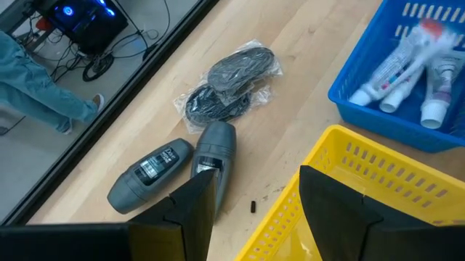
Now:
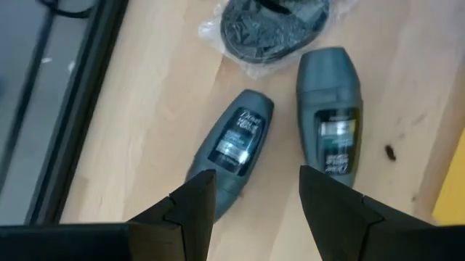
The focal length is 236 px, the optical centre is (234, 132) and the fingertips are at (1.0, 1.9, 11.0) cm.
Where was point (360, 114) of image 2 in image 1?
[226, 167]
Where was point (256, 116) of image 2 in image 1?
[173, 153]
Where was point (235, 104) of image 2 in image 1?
[169, 144]
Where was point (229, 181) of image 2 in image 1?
[140, 188]
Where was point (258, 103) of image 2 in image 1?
[182, 147]
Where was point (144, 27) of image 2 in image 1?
[151, 93]
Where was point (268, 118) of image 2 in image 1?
[183, 157]
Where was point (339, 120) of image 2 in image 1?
[207, 165]
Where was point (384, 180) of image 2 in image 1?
[243, 225]
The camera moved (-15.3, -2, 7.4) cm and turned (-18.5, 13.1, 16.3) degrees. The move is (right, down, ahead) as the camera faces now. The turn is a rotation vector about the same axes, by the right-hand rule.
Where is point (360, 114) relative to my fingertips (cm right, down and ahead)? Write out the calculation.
Same point in image 1: (226, 167)
Lens distortion: small
Corrected for the turn = (226, 167) rotated by (18.5, -13.1, -16.3) degrees = (170, 100)
Parallax in x = 170 - 360 = -190 px
Pixels from centre = 170 - 234 = -64 px
Depth = (focal length · move right - pixels from centre · move ahead) / parallax = (236 · (-15.3) - (-64) · 7.4) / (-190) = (-3610.8 - (-473.6)) / (-190) = -3137.2 / (-190) = 16.5 cm
Right of the camera = (x - centre x) · depth / focal length = (360 - 234) · 16.5 / 236 = 8.8 cm
Down from the camera = (y - centre y) · depth / focal length = (114 - 132) · 16.5 / 236 = -1.3 cm
Offset = (right, down, depth) - fingertips = (8.8, -1.3, 16.5) - (1.0, 1.9, 11.0) = (7.8, -3.2, 5.5) cm
Would closing now pinch that exact spot? no
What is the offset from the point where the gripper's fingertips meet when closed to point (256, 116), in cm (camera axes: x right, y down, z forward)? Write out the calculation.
Same point in image 1: (173, 153)
Lens distortion: small
Corrected for the turn = (173, 153) rotated by (18.5, -13.1, -16.3) degrees = (108, 101)
Parallax in x = 108 - 256 = -148 px
Pixels from centre = 108 - 234 = -126 px
Depth = (focal length · move right - pixels from centre · move ahead) / parallax = (236 · (-15.3) - (-126) · 7.4) / (-148) = (-3610.8 - (-932.4)) / (-148) = -2678.4 / (-148) = 18.1 cm
Right of the camera = (x - centre x) · depth / focal length = (256 - 234) · 18.1 / 236 = 1.7 cm
Down from the camera = (y - centre y) · depth / focal length = (116 - 132) · 18.1 / 236 = -1.2 cm
Offset = (right, down, depth) - fingertips = (1.7, -1.2, 18.1) - (1.0, 1.9, 11.0) = (0.7, -3.1, 7.1) cm
Would closing now pinch that exact spot? no
